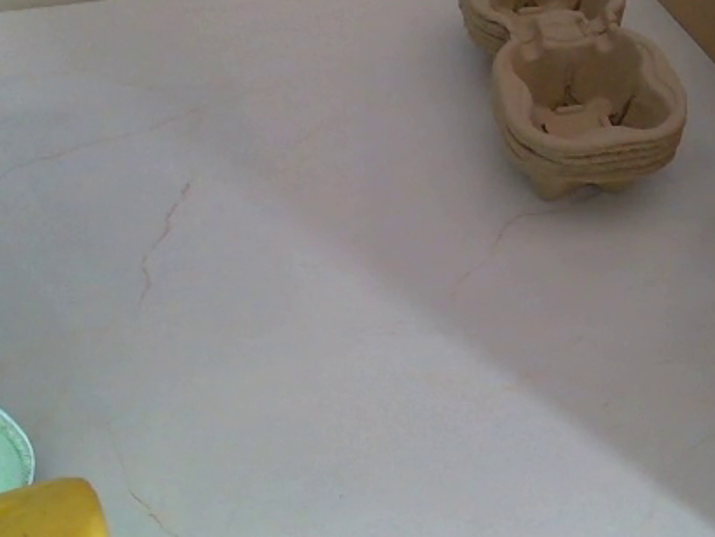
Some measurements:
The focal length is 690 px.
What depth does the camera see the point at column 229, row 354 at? 0.388 m
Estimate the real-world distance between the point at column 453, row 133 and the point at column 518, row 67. 0.072 m
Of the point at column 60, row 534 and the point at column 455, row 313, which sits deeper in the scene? The point at column 455, row 313
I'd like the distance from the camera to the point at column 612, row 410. 0.344 m
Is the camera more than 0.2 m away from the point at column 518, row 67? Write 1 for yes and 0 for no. 1
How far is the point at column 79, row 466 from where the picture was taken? 0.361 m
